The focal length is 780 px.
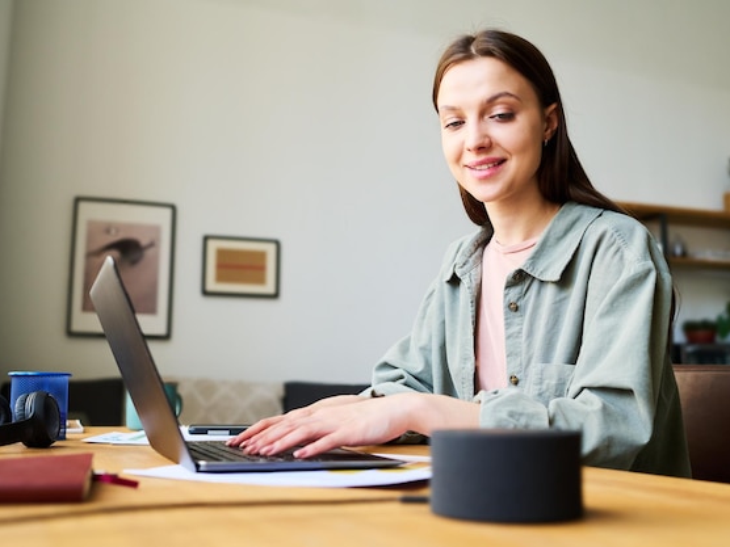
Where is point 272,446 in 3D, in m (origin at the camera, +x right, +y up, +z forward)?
(-0.11, -0.20, 0.90)

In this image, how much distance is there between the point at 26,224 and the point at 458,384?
9.71 ft

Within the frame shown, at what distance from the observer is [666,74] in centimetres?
526

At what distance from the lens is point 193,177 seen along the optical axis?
13.2ft

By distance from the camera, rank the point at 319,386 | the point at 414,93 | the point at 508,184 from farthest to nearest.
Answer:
the point at 414,93 > the point at 319,386 > the point at 508,184

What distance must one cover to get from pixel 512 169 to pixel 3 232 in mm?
3042

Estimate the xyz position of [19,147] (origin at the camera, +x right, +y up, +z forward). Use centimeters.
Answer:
(-168, 61, 376)

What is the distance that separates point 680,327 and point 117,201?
3579 mm

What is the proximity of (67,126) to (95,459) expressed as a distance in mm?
3290

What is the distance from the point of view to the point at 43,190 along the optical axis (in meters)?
3.77

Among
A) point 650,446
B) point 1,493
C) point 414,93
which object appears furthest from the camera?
point 414,93

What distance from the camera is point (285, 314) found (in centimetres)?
411

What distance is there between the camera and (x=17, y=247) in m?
3.70

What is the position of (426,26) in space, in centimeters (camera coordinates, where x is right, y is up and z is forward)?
(37, 148, 466)

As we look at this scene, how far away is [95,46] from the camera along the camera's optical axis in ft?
12.9

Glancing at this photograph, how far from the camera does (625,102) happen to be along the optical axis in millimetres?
5118

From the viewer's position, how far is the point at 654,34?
208 inches

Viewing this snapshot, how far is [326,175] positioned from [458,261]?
2.87 meters

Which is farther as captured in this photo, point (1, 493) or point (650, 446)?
point (650, 446)

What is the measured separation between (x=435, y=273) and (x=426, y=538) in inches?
159

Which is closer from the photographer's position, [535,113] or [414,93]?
[535,113]

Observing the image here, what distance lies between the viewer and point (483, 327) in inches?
56.2

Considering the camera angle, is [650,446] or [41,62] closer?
[650,446]
